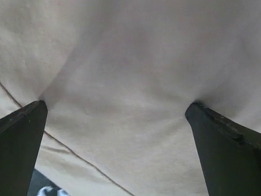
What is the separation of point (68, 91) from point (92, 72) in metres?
0.021

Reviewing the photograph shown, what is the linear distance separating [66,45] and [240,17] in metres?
0.087

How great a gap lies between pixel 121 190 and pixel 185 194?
0.151 feet

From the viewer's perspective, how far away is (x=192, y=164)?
173mm

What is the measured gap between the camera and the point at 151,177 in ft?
0.601

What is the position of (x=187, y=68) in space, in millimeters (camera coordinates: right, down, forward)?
(29, -15, 134)

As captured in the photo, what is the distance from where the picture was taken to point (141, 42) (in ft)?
0.427

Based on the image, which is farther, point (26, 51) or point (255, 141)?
point (26, 51)

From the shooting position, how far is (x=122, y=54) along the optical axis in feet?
0.442

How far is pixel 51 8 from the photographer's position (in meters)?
0.126

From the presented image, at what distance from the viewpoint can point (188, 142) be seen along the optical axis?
16.4 centimetres

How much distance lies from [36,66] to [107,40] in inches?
1.83

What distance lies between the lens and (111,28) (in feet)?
0.418

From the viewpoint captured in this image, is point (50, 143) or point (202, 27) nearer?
point (202, 27)

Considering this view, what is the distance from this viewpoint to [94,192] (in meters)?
0.202

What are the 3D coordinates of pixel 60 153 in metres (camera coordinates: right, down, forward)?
(-0.048, 0.037, 0.178)
